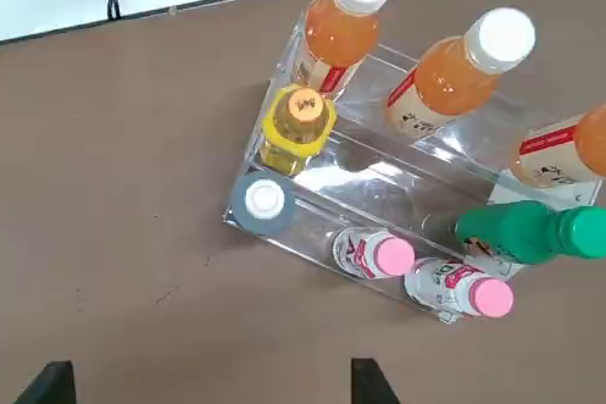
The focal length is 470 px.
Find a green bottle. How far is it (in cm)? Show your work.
Pixel: (524, 232)
Edges: (538, 202), (538, 263)
Apparent size = 263 − 202 = 61 px
Actual size ≈ 5.9 cm
Distance = focal length × actual size ÷ apparent size = 470 × 5.9 ÷ 61 = 45.5 cm
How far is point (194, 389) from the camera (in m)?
0.67
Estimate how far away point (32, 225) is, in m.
0.69
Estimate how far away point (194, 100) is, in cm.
70.3
